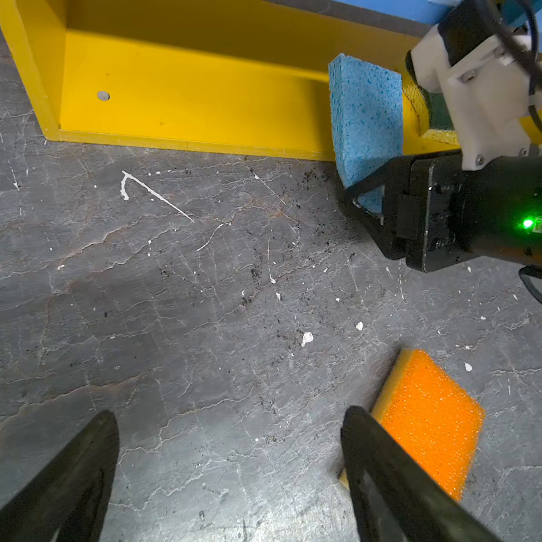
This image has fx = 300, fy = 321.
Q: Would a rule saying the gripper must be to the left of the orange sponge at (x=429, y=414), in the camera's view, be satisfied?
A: yes
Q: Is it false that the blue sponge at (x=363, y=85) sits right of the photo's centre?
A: no
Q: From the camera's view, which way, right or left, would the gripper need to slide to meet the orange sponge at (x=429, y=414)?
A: right
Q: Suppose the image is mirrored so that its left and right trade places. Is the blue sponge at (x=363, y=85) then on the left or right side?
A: left
